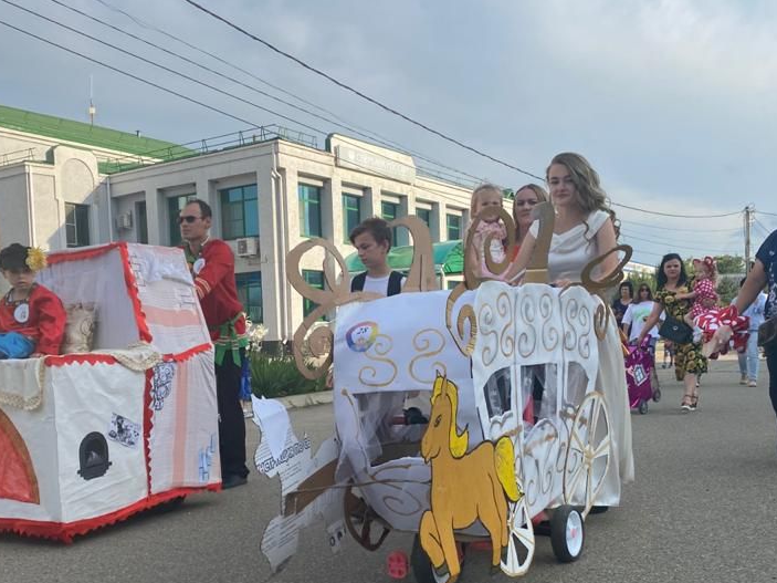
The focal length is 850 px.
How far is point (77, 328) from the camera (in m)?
5.31
